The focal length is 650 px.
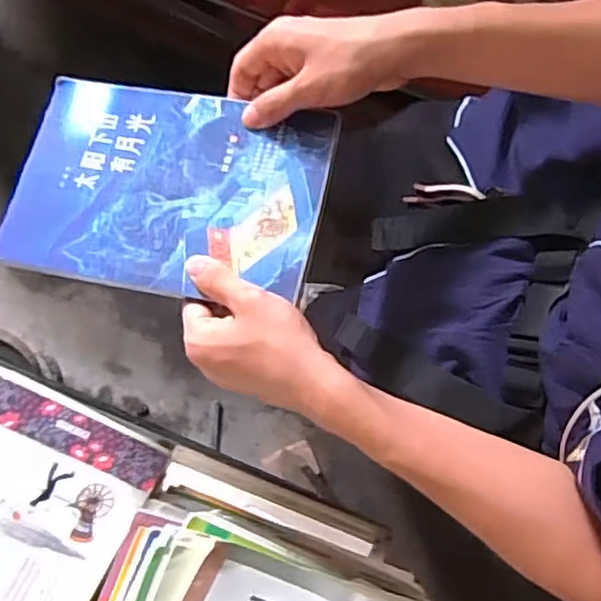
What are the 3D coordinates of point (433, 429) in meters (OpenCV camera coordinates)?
(0.086, 0.082, 0.398)

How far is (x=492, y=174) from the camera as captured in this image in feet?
1.674

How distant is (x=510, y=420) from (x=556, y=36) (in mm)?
245

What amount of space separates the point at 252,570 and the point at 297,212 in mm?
258

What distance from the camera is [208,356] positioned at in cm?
42.0

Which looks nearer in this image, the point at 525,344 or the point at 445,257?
the point at 525,344

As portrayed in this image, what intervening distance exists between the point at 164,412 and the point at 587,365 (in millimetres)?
1050

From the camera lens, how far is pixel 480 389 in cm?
44.1

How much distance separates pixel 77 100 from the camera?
1.680ft

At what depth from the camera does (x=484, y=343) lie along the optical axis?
446 mm

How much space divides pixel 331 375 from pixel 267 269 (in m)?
0.092

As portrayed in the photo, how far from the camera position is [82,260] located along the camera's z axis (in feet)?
1.541

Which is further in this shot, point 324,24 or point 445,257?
point 445,257

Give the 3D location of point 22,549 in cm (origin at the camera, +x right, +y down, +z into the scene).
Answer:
(-22.8, 21.0, 56.0)

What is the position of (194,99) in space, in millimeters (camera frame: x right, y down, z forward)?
(-75, -147, 490)

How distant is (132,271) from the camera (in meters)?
0.462

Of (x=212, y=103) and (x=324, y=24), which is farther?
(x=212, y=103)

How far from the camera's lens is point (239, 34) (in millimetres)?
1030

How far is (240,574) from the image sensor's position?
46.5cm

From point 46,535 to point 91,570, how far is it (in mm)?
49

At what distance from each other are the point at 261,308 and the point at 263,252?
0.171 feet
